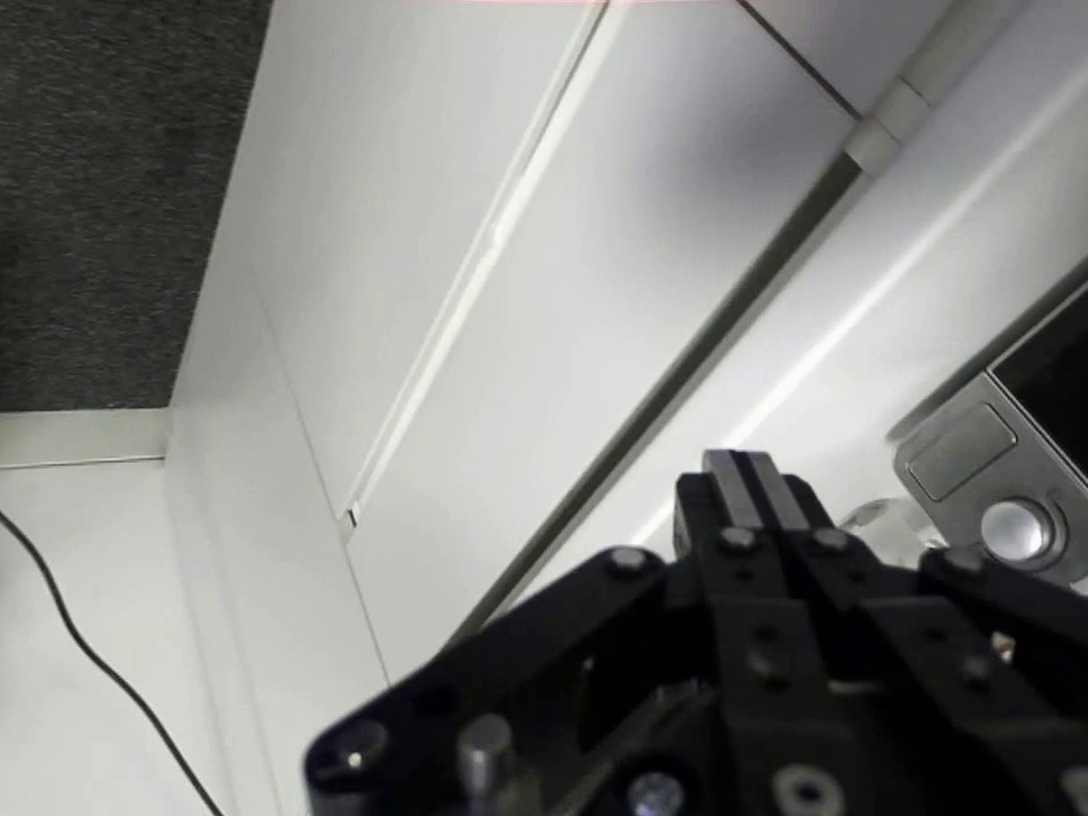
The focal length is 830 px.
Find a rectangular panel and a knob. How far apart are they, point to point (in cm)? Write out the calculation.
Rectangular panel: at (963, 451), depth ≈ 45.3 cm
Knob: at (1016, 532), depth ≈ 43.1 cm
Gap across the image ≈ 4.4 cm
Depth gap = 45.3 - 43.1 = 2.2 cm
Straight-line distance = √(gap across the image² + depth gap²) = √(4.4² + 2.2²) = 4.9 cm
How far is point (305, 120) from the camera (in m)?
0.940
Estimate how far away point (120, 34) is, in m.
1.201
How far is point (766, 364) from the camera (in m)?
0.412
